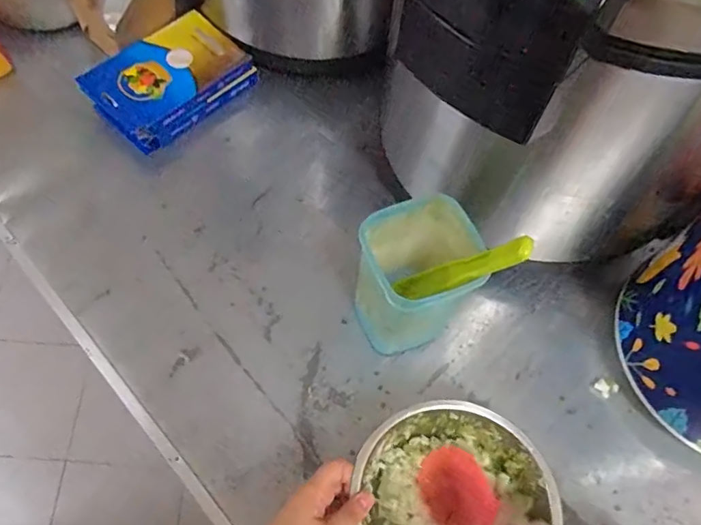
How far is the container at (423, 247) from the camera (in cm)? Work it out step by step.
Opposite edges: (417, 198), (417, 348)
Actual size ≈ 15.0 cm
Size in pixels = 348 - 198 = 150 px
Focal length ≈ 500 px
Depth = focal length * actual size / size in pixels = 500 * 15.0 / 150 = 50.0 cm
